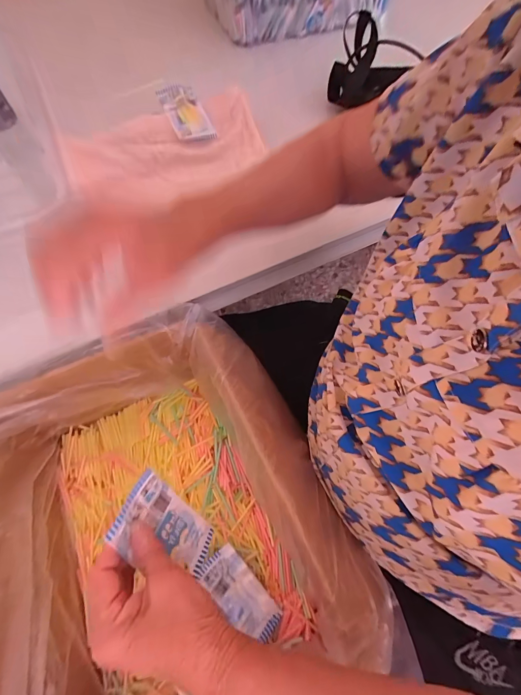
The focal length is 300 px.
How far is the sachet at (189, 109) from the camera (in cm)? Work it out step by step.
Endpoints: (170, 85), (200, 140)
Actual size ≈ 10.4 cm
Apparent size = √((200 − 170)² + (140 − 85)²) = 63 px
Distance from the camera = focal length × actual size ÷ apparent size = 300 × 10.4 ÷ 63 = 49.5 cm
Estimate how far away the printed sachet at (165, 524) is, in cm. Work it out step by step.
Endpoints: (122, 505), (208, 557)
Actual size ≈ 9.2 cm
Apparent size = √((208 − 122)² + (557 − 505)²) = 100 px
Distance from the camera = focal length × actual size ÷ apparent size = 300 × 9.2 ÷ 100 = 27.6 cm
